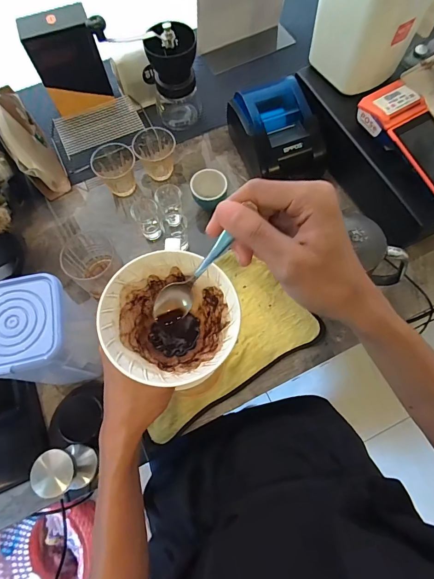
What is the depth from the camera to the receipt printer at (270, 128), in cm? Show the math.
Edges: (289, 75), (289, 180)
Physical size across the view: about 18.8 cm
Apparent size = 180 - 75 = 105 px
Focal length: about 340 px
Depth = focal length * physical size / apparent size = 340 * 18.8 / 105 = 60.9 cm
